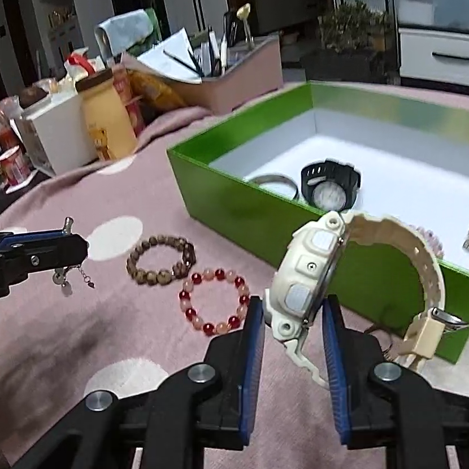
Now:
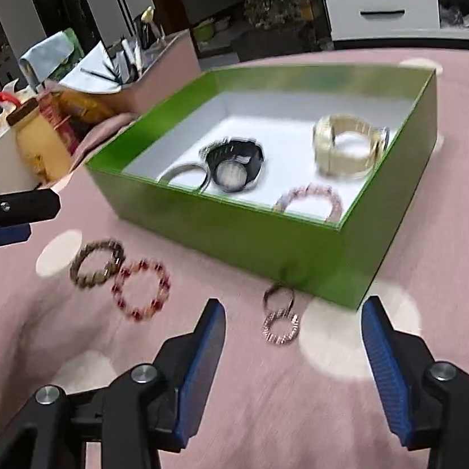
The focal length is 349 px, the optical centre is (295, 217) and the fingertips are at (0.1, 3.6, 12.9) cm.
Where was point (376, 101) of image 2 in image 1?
out of view
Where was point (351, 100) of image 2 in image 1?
[448, 144]
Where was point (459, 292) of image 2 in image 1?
out of view
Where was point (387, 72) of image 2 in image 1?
out of view
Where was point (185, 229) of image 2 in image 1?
[270, 245]
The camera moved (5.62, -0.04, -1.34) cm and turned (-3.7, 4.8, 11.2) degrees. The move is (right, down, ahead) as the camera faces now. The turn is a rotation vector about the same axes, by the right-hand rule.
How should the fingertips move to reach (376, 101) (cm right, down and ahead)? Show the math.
Same point in image 1: out of view, so can't triangulate
Estimated depth ≈ 32.1 cm
Right of the camera ≈ 7.9 cm
Down from the camera ≈ -11.4 cm
Offset = (right, down, depth) − fingertips = (7.9, -11.4, 32.1) − (0.1, 3.6, 12.9) = (7.8, -15.0, 19.2) cm
Between the fingers? no
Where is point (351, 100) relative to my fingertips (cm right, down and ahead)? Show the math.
Same point in image 1: (448, 144)
Lens distortion: too large to triangulate
Estimated depth ≈ 33.6 cm
Right of the camera ≈ 5.7 cm
Down from the camera ≈ -11.9 cm
Offset = (right, down, depth) − fingertips = (5.7, -11.9, 33.6) − (0.1, 3.6, 12.9) = (5.6, -15.5, 20.7) cm
Between the fingers? no
